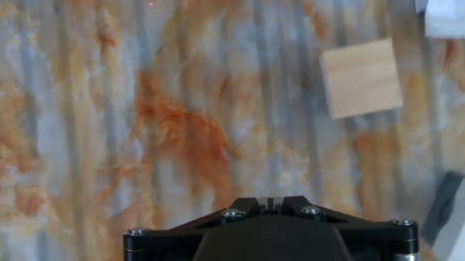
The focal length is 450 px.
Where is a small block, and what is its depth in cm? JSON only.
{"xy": [358, 66], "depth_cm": 39.4}
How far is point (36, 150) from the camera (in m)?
0.464
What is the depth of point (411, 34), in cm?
45.0
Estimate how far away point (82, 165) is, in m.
0.462
